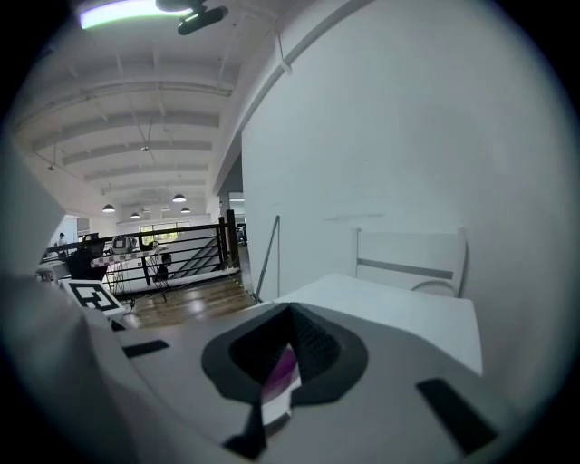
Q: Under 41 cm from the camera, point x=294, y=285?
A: no
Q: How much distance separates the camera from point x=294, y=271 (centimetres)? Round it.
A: 85 cm or so.
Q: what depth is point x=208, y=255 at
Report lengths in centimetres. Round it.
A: Looks like 259 cm.
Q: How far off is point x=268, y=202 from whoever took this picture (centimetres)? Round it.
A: Looks like 104 cm.
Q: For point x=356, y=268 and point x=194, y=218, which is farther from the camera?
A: Point x=194, y=218, by depth.
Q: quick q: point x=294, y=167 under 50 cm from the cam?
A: no
